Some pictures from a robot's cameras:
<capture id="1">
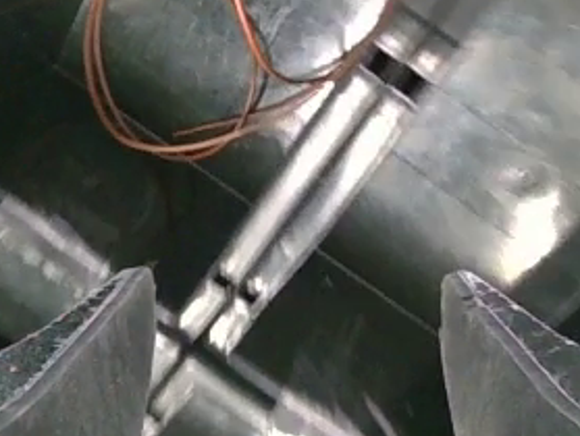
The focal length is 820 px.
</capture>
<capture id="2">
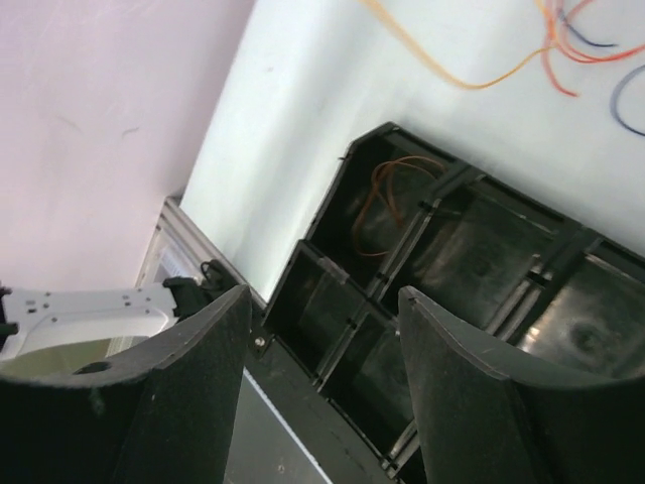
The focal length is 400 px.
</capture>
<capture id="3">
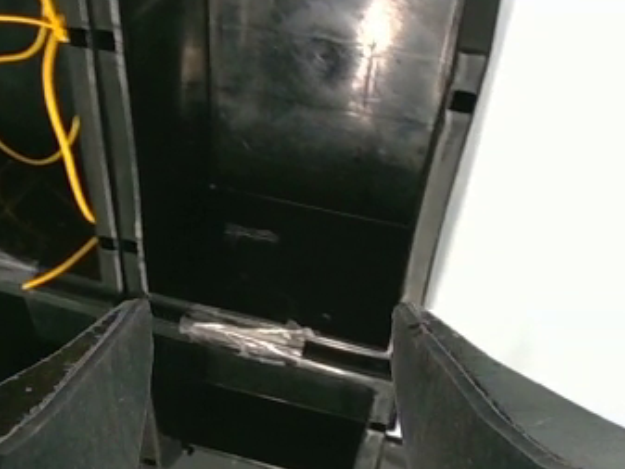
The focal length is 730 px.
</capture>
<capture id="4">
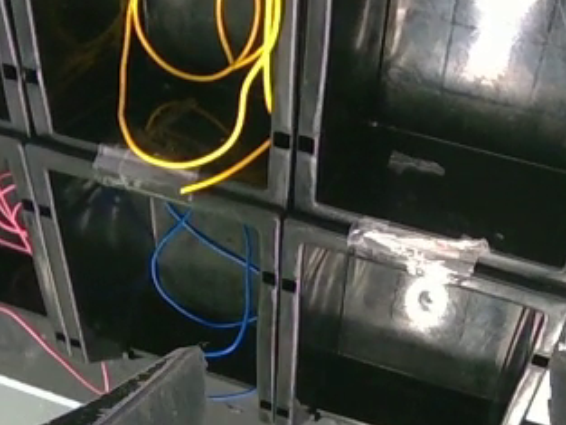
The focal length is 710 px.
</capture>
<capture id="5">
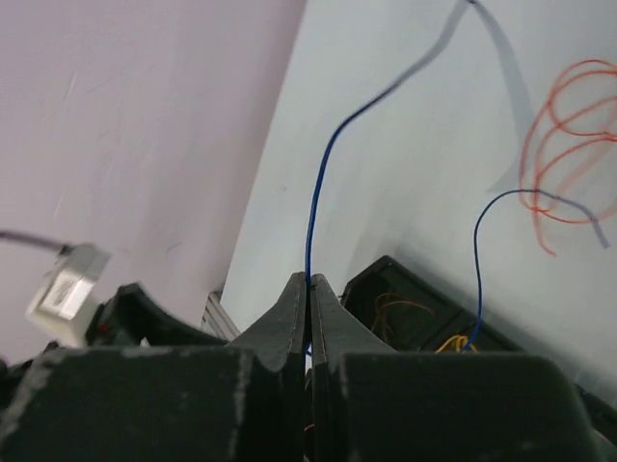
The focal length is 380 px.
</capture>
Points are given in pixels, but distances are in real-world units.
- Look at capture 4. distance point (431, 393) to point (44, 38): 0.277m
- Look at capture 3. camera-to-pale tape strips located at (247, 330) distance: 0.294m
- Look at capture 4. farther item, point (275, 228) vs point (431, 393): point (431, 393)
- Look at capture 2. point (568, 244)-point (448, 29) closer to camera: point (568, 244)
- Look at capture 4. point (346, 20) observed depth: 0.263m
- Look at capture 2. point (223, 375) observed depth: 0.110m
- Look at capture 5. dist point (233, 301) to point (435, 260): 0.501m
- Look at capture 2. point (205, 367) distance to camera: 0.095m
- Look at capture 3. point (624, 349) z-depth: 0.369m
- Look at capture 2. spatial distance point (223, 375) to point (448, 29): 0.494m
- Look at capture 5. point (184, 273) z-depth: 0.848m
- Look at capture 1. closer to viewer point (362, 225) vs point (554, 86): point (554, 86)
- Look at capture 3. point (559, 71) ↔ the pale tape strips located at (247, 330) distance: 0.159m
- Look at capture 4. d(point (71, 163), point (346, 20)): 0.137m
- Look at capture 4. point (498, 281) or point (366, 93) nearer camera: point (498, 281)
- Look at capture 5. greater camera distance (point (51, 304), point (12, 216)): point (12, 216)
